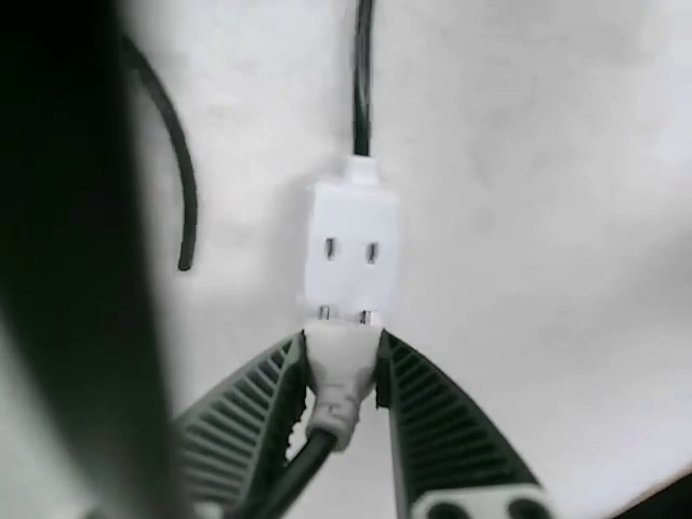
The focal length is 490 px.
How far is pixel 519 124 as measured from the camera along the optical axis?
141 millimetres

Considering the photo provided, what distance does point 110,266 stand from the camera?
15.6cm

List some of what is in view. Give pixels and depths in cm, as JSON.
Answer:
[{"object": "white two-prong plug", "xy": [336, 372], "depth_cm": 12.3}, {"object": "white black-corded outlet socket", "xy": [353, 243], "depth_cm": 12.7}]

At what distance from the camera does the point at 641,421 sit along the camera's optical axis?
186 millimetres

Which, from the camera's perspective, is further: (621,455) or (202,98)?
(621,455)

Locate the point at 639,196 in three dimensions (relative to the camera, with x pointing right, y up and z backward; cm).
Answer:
(9.2, 1.8, -14.9)

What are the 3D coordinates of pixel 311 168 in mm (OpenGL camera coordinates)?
(-7, 26, -148)

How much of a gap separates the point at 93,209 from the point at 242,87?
5.8cm

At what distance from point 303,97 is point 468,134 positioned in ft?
0.160

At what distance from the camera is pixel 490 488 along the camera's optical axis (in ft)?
0.262

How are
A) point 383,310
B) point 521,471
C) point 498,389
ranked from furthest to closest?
point 498,389
point 383,310
point 521,471

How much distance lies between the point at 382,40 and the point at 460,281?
79 millimetres

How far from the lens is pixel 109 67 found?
0.428 feet

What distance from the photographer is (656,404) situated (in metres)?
0.183

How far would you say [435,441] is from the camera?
0.093m

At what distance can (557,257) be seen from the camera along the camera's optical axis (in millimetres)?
159

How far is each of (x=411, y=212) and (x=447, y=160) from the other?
0.75 inches

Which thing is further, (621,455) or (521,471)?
(621,455)
